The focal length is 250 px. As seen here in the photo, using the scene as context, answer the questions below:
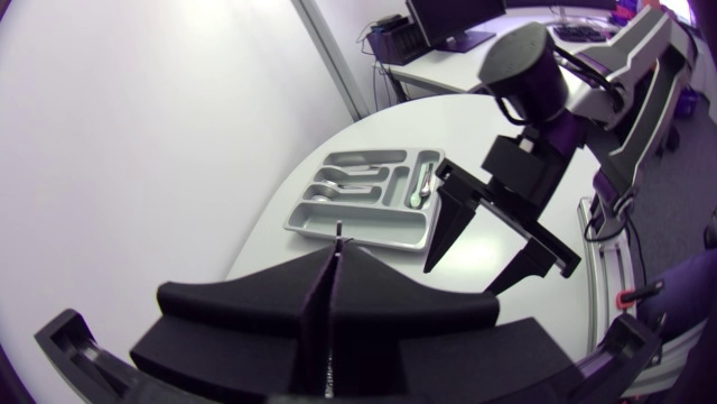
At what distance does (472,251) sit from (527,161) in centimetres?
35.3

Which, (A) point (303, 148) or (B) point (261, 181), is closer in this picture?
(B) point (261, 181)

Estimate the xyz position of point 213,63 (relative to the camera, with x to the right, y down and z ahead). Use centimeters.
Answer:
(-43.3, -38.5, 67.0)

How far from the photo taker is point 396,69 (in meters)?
1.219

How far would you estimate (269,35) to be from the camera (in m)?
0.869

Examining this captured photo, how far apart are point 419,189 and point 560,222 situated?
1.099ft

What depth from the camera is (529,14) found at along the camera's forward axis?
1.201 metres

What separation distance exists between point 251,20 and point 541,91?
3.293 feet

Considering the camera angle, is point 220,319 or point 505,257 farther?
point 505,257

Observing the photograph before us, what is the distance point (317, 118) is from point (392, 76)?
0.549m

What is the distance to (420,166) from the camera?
63.0cm

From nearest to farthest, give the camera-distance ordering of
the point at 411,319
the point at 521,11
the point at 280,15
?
the point at 411,319
the point at 280,15
the point at 521,11

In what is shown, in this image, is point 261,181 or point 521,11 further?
point 521,11

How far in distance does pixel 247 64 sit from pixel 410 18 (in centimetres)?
89.1

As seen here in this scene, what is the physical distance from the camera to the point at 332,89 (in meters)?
1.210

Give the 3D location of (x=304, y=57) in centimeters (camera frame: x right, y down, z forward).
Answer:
(-19.8, -56.8, 104.3)

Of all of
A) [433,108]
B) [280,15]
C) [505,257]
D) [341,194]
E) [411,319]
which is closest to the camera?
[411,319]

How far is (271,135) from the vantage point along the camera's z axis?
0.891m

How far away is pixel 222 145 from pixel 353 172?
41.4 centimetres

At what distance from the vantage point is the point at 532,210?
157mm

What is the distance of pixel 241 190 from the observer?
77.0 centimetres

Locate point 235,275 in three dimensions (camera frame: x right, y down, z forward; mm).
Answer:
(-327, 270, 657)

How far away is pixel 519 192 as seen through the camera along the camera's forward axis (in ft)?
0.421
